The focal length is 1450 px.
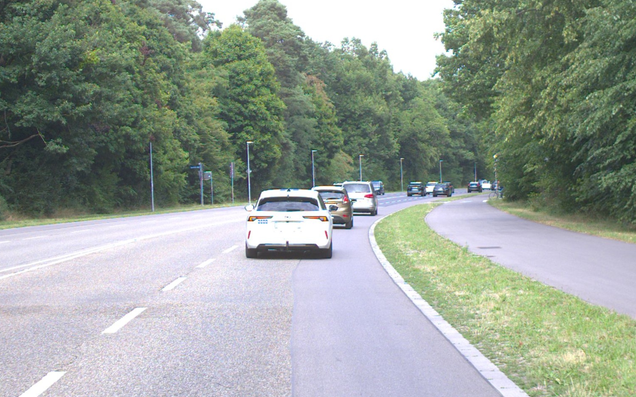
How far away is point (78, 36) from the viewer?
6641 centimetres

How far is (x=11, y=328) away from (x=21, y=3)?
57639mm

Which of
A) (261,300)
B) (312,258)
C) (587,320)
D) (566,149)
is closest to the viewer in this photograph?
(587,320)

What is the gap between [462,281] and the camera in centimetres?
2153

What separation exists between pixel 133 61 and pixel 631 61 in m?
36.7

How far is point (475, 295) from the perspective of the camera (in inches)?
761

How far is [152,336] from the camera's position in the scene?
1411 centimetres

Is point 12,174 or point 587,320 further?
point 12,174

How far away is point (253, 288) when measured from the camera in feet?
68.1

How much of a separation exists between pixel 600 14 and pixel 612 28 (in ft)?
1.98

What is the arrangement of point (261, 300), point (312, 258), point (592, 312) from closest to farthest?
point (592, 312), point (261, 300), point (312, 258)

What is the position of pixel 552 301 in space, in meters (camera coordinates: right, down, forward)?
(2.89, 1.26, 17.88)

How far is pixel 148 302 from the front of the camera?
18.2 metres

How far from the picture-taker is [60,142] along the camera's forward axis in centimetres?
7365

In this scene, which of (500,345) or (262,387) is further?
(500,345)

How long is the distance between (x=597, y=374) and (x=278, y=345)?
3.24 meters

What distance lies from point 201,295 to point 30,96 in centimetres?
5166

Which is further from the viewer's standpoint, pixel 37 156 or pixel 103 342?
pixel 37 156

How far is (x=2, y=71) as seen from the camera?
61823 mm

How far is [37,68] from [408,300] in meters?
51.2

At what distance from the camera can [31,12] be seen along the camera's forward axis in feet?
216

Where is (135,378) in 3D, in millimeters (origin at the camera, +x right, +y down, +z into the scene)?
(-1405, 1372, 11097)

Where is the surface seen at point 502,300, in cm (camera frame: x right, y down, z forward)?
(231, 127, 1817)
